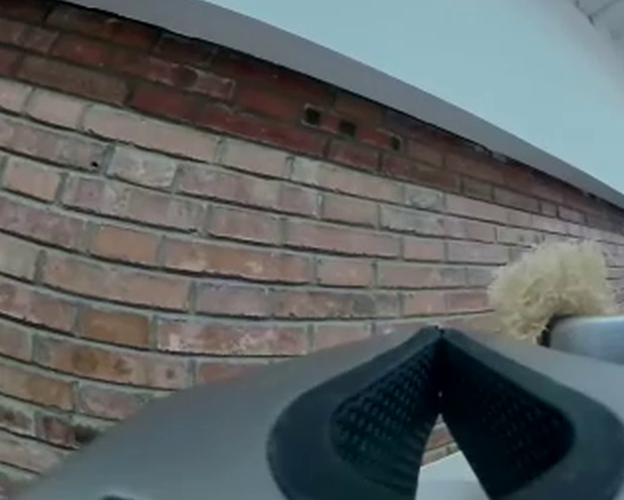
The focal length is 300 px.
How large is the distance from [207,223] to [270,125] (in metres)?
0.210

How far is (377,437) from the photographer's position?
77 mm

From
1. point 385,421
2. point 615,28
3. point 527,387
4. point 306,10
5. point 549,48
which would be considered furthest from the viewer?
point 615,28

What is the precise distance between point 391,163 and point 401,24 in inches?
12.26

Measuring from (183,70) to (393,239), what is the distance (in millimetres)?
525

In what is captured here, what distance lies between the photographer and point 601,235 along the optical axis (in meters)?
0.920

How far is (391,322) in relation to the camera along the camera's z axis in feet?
1.968

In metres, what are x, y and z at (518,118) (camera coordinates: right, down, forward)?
(0.518, -0.337, 0.596)

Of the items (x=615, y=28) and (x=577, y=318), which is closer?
(x=577, y=318)

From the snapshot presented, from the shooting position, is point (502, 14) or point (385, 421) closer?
point (385, 421)

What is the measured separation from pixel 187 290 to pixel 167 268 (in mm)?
45

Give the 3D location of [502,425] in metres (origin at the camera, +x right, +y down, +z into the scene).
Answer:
(0.046, 0.051, 0.067)

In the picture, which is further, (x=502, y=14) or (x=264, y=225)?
(x=502, y=14)

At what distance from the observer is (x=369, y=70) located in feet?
1.584

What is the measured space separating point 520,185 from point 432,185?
372mm

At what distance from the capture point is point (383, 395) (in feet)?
0.256

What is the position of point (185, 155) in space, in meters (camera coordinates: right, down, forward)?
(-0.222, -0.148, 0.519)

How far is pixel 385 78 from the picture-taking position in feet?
1.620

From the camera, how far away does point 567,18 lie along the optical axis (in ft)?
2.877

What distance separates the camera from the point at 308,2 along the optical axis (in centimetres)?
44.4

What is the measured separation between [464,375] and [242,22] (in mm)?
554

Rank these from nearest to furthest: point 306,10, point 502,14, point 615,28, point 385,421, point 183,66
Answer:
point 385,421, point 306,10, point 183,66, point 502,14, point 615,28

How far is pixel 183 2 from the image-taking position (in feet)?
1.320
